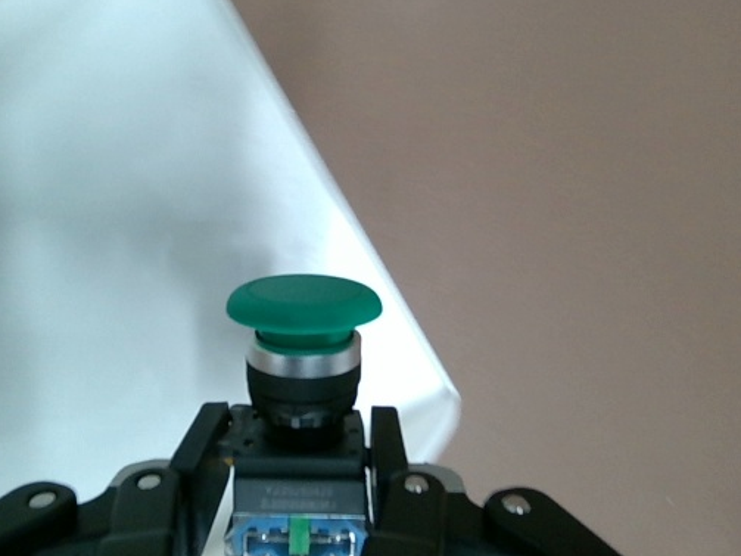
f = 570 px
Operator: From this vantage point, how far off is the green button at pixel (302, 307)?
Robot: 138 millimeters or so.
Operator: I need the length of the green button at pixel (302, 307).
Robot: 38 millimeters or so.
